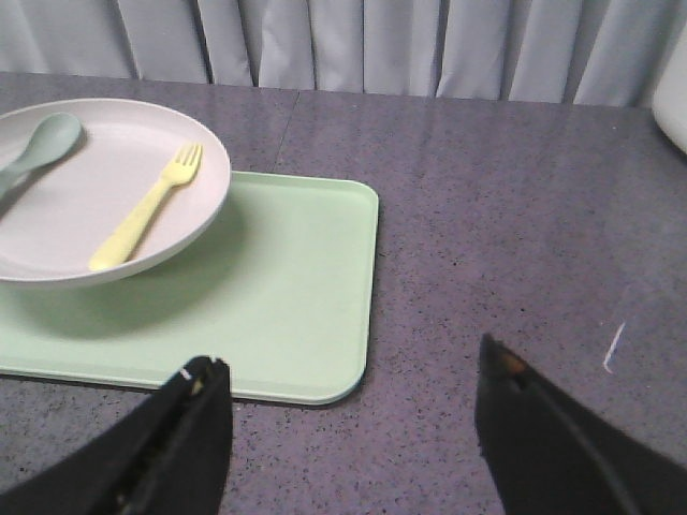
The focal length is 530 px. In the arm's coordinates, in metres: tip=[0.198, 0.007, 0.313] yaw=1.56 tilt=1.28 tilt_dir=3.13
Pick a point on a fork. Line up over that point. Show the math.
Fork: pixel (179, 171)
Where the gripper would land: below the picture
Gap right in the picture ≈ -0.151 m
Gap up in the picture ≈ 0.351 m
Picture right, in the arm's axes = (cos(yaw), sin(yaw)) = (cos(1.56), sin(1.56)) = (0.011, 1.000)
Picture up, in the arm's axes = (-sin(yaw), cos(yaw)) = (-1.000, 0.011)
Move = gap right × picture right + gap up × picture up = -0.151 × (0.011, 1.000) + 0.351 × (-1.000, 0.011) = (-0.353, -0.147) m
New position = tip + move = (0.198, 0.007) + (-0.353, -0.147) = (-0.155, -0.140) m
Distance to move = √((-0.353)² + (-0.147)²) = 0.382 m
Lined up before moving (within 0.02 m)? 0.382 ≥ 0.02, so no
